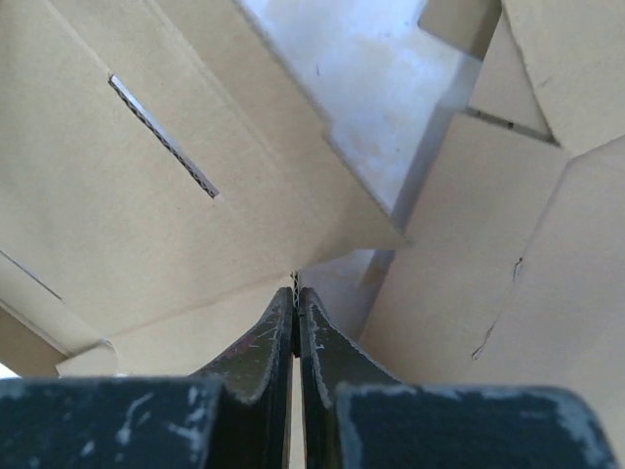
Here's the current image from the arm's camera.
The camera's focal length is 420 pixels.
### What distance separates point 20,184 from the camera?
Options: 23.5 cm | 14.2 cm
23.5 cm

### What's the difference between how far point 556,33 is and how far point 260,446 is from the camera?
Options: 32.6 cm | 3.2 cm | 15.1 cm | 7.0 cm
15.1 cm

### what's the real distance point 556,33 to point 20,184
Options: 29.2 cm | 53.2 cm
29.2 cm

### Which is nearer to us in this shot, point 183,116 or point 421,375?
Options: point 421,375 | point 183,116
point 183,116

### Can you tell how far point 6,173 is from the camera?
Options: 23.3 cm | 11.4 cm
23.3 cm

